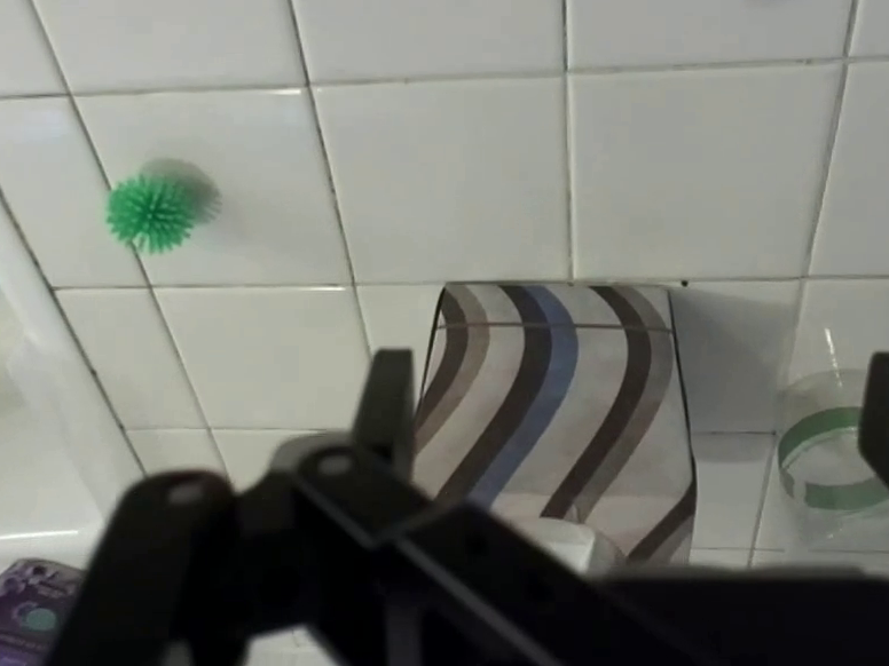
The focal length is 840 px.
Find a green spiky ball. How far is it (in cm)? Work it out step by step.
Position in the image: (154, 203)
Edges: (152, 175), (152, 252)
Size in pixels = 252 - 175 = 77 px
Real size: about 3.5 cm
Distance = focal length * real size / size in pixels = 840 * 3.5 / 77 = 38.2 cm
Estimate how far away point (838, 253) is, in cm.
39.4
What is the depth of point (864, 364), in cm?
43.4
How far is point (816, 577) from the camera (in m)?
0.10
